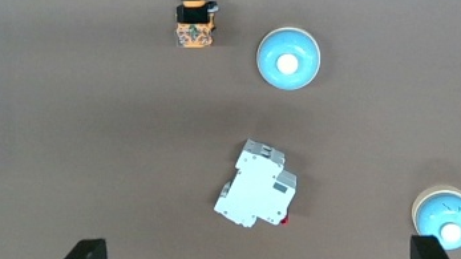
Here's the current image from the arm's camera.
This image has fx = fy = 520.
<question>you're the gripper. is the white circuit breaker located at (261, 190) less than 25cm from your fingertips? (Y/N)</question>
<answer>N</answer>
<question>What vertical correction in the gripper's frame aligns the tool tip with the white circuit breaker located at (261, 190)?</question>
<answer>11.3cm down</answer>
